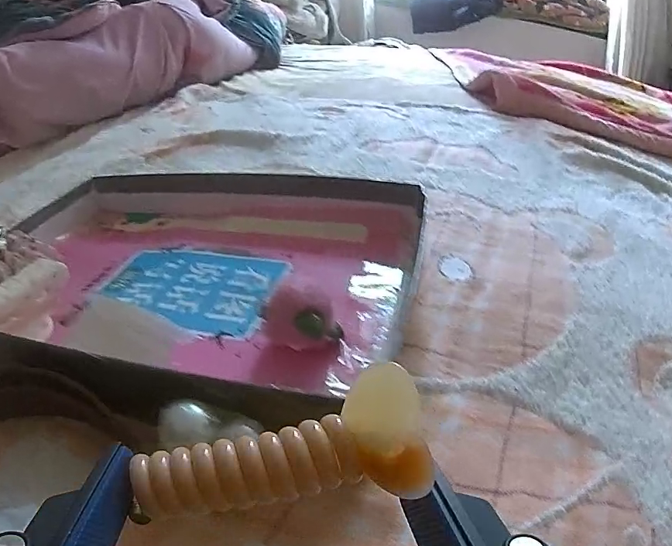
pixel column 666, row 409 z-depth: 20.4 centimeters
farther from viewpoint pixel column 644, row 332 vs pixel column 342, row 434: pixel column 644, row 332
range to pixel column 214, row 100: 81.0 centimeters
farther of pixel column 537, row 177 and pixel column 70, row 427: pixel column 537, row 177
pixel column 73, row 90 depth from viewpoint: 68.8 centimeters
